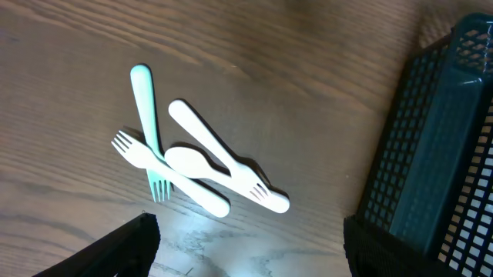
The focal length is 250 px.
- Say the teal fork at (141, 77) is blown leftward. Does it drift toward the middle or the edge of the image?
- the edge
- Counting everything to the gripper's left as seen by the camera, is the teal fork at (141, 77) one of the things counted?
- yes
